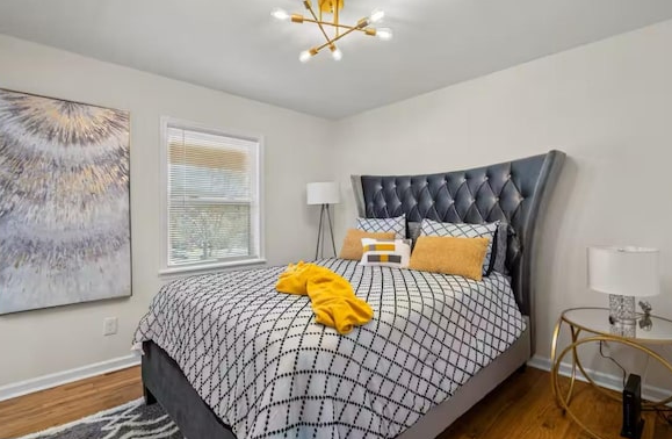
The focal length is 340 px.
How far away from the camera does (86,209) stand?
2.54 metres

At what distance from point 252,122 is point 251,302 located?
8.08ft

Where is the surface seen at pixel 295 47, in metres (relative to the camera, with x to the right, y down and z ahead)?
(-0.29, -1.25, 2.44)

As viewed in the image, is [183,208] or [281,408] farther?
[183,208]

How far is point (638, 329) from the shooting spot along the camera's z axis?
176cm

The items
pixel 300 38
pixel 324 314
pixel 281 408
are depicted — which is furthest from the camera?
pixel 300 38

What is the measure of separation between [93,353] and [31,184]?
133cm

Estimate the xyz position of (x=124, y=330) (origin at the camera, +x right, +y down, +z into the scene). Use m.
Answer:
(-1.73, 0.91, 2.79)

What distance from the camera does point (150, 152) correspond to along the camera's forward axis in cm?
291

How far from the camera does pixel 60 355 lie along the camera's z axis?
8.26ft

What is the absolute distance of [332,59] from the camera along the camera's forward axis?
8.65 ft

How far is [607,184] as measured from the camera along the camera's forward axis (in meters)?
2.26

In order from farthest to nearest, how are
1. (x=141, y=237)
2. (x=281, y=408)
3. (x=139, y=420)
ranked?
(x=141, y=237)
(x=139, y=420)
(x=281, y=408)

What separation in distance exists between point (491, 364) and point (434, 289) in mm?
623

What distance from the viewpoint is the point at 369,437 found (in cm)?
119

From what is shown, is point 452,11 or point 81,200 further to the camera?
point 81,200

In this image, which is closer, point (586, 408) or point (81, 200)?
point (586, 408)

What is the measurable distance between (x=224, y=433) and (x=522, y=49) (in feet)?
9.78

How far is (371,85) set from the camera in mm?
3140

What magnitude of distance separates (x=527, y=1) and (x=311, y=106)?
2.31 meters

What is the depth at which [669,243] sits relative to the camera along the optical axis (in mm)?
2040

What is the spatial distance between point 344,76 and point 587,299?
8.48 ft

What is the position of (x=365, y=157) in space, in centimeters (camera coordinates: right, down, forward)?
(35, -74, 396)
